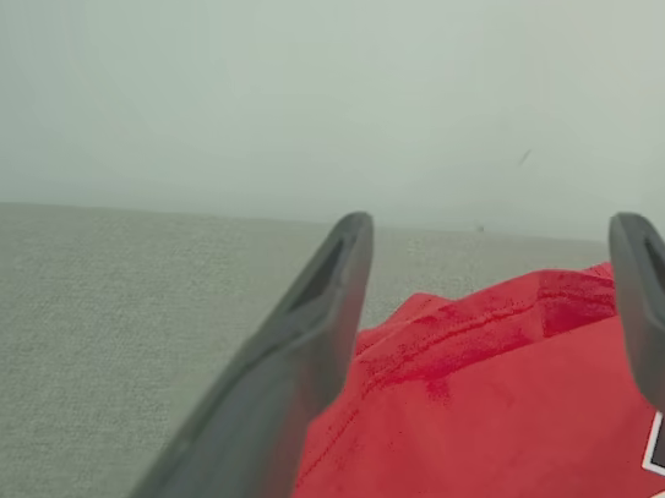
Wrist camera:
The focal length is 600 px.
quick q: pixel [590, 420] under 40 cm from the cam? yes
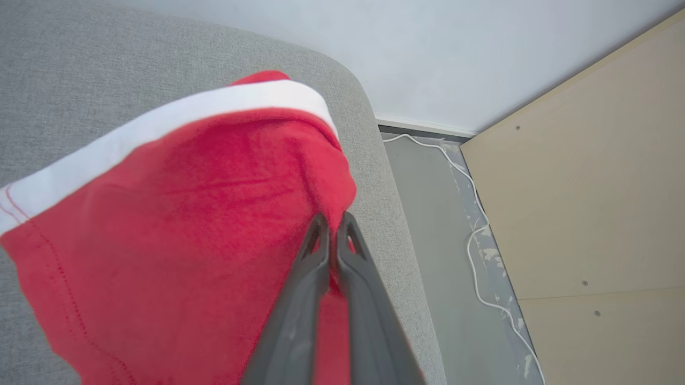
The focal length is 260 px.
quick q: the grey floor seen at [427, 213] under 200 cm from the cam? yes
